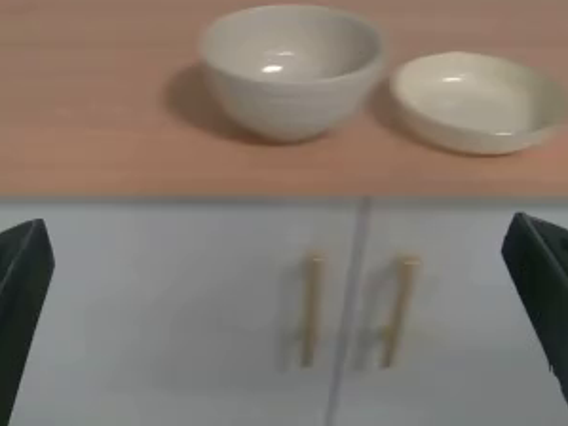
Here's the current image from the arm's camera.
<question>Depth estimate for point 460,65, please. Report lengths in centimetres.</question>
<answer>Approximately 55.8 cm.</answer>
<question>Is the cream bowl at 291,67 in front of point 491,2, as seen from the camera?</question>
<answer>Yep.</answer>
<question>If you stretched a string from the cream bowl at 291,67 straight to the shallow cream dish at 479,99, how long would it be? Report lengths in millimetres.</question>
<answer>Approximately 162 mm.</answer>
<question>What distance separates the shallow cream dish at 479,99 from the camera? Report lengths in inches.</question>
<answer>Approximately 21.6 in.</answer>
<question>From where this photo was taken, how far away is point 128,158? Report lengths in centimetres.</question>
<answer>Approximately 45.6 cm.</answer>
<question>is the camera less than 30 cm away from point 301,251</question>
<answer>Nope.</answer>
